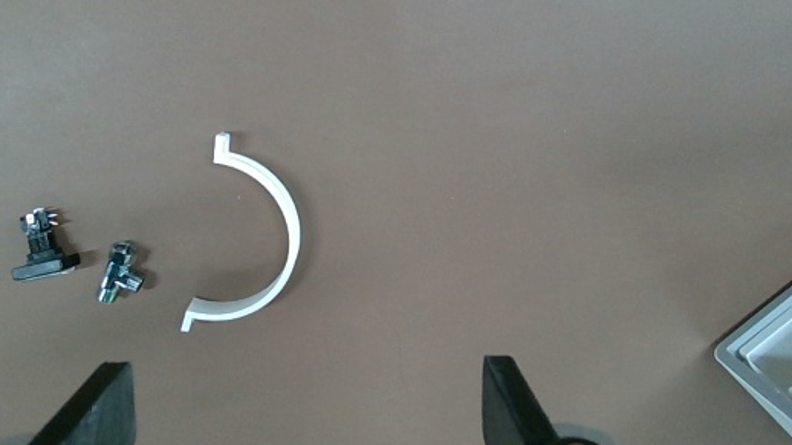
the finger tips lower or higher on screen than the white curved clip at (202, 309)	lower
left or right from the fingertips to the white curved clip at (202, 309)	left
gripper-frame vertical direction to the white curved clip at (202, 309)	down
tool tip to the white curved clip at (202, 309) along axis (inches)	15.7
